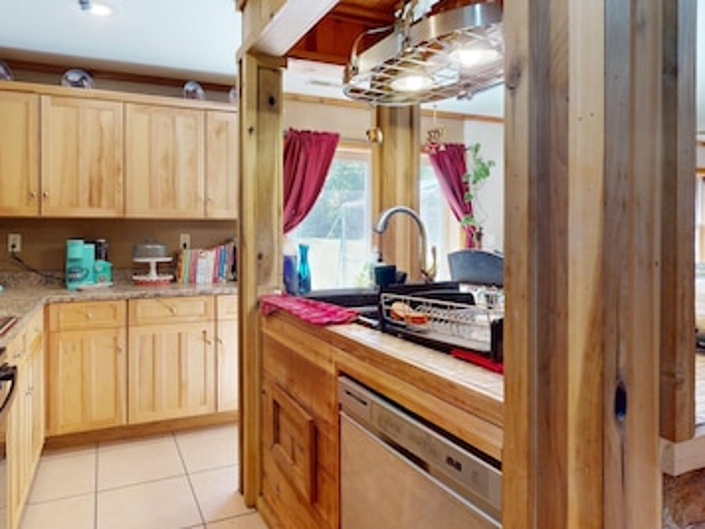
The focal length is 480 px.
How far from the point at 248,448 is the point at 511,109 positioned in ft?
6.47

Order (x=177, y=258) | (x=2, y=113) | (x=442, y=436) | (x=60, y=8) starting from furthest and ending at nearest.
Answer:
1. (x=177, y=258)
2. (x=2, y=113)
3. (x=60, y=8)
4. (x=442, y=436)

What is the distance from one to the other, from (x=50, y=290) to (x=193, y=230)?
1086 millimetres

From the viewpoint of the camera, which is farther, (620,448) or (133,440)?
(133,440)

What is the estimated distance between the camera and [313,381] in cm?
167

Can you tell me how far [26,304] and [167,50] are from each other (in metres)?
1.73

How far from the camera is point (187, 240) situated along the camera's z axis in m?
3.53

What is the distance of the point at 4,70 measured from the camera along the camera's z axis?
2666 mm

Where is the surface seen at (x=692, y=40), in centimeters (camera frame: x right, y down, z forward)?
(51, -35, 79)

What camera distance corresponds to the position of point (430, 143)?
14.8 ft

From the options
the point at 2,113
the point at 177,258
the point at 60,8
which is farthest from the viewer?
the point at 177,258

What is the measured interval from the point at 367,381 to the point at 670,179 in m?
0.85

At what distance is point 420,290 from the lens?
1.65m

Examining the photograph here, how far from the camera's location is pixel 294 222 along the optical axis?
3880 mm

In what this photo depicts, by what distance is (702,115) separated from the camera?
17.1 feet

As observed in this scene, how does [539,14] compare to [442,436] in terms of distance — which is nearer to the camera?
[539,14]

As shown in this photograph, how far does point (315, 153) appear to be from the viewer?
3.89 metres

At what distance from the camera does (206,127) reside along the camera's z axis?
127 inches

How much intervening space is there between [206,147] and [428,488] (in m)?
2.77

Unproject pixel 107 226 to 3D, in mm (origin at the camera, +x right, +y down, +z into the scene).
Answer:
(-1795, -275, 3255)

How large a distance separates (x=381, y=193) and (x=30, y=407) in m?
2.09

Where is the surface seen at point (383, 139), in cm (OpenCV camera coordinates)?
(15, -72, 273)

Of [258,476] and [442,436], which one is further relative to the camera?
[258,476]
